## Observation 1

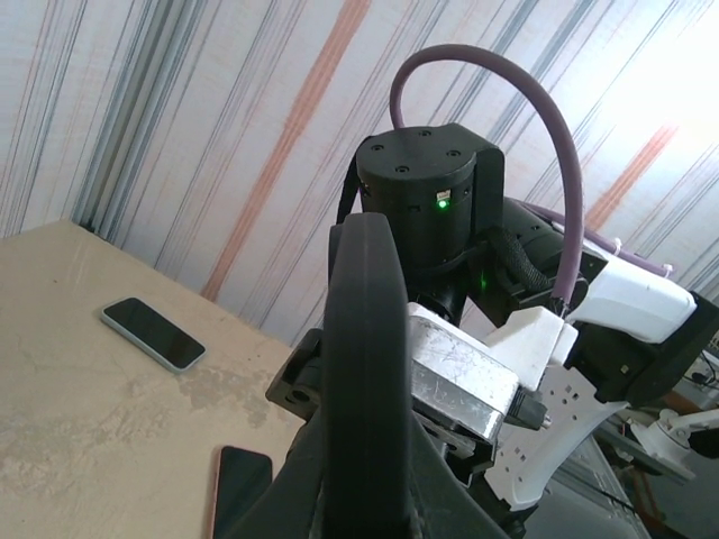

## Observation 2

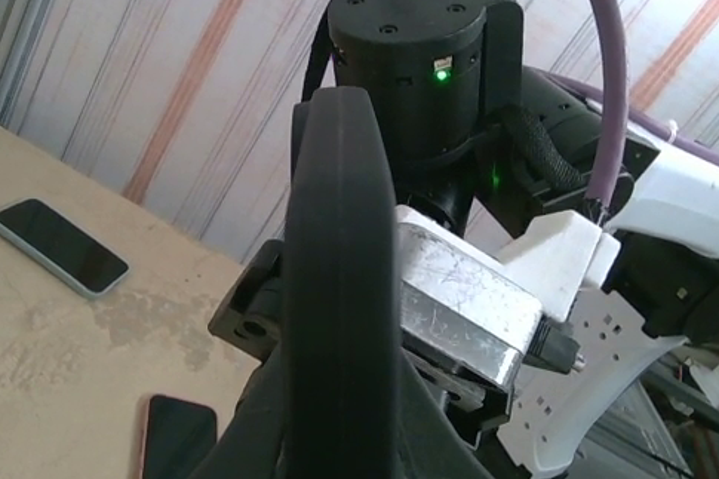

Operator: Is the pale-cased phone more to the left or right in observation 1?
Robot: Left
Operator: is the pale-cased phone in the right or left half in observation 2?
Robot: Left
